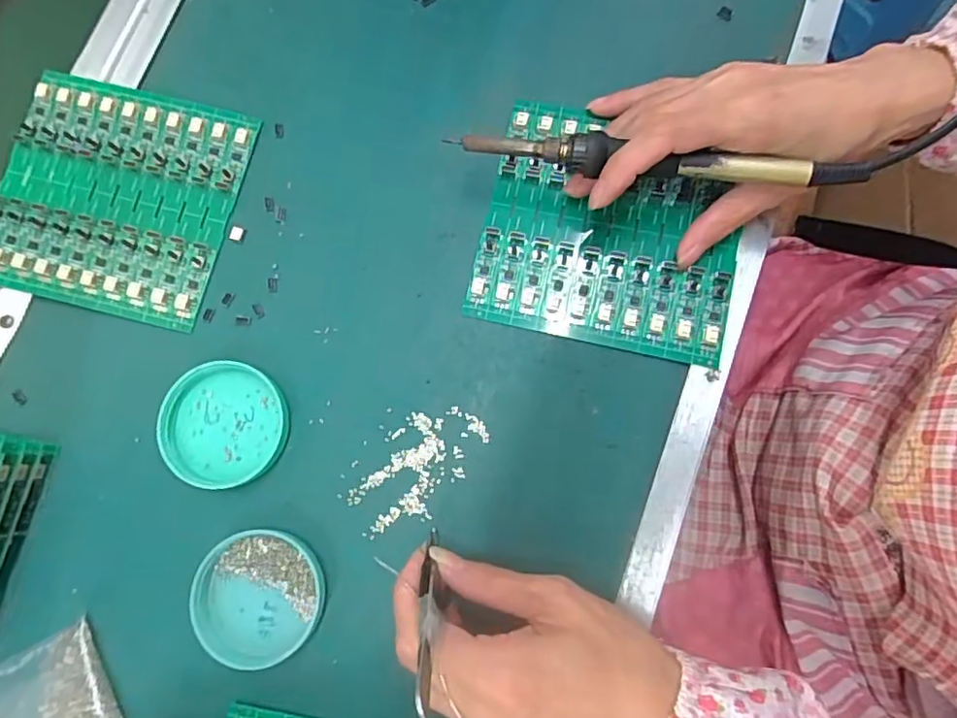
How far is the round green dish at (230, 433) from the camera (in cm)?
32.6
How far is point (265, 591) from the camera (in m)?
0.301
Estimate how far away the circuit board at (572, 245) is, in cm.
33.6
